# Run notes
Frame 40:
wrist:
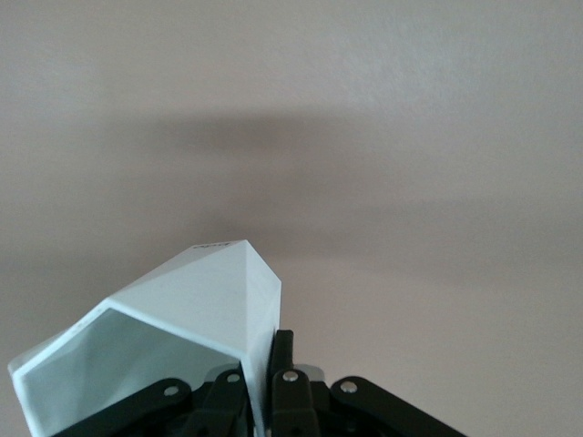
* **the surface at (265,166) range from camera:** 0.292 metres.
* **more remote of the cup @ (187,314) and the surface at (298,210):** The surface at (298,210).
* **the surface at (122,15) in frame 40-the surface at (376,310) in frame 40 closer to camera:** The surface at (122,15) in frame 40.
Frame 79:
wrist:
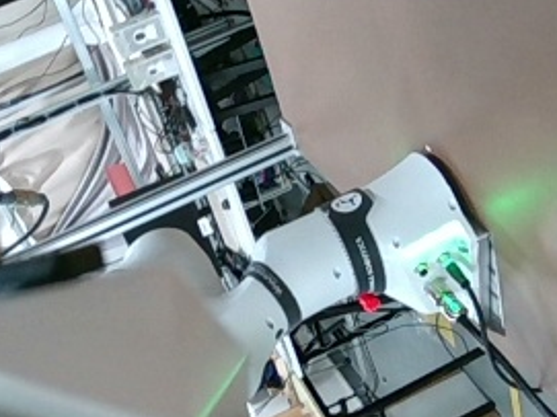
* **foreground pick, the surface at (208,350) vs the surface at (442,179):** The surface at (208,350).
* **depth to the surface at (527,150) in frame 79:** 0.769 metres.
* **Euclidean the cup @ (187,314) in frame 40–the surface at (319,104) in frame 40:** 0.195 metres.
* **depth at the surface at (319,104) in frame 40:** 0.271 metres.
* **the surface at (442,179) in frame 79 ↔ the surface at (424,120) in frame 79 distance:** 0.080 metres.
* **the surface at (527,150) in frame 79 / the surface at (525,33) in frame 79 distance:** 0.127 metres.
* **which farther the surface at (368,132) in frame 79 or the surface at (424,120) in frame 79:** The surface at (368,132) in frame 79.
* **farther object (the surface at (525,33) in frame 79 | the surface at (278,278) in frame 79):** The surface at (278,278) in frame 79.
